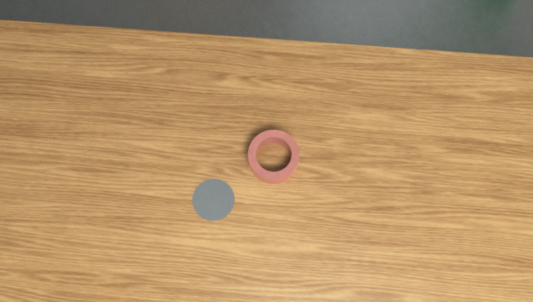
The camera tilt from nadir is 16 degrees.
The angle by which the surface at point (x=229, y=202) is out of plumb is 90 degrees.
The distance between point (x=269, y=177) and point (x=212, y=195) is 134 mm.
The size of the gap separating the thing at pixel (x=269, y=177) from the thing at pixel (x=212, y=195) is 57 mm.
